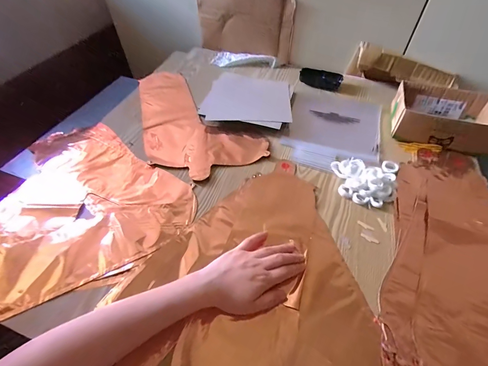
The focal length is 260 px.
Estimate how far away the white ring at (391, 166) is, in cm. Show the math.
Edge pixels: (381, 167), (399, 167)
Real size ≈ 3.4 cm
Size in the image = 399 − 381 = 18 px
Depth = focal length × real size / size in the image = 260 × 3.4 / 18 = 49.1 cm
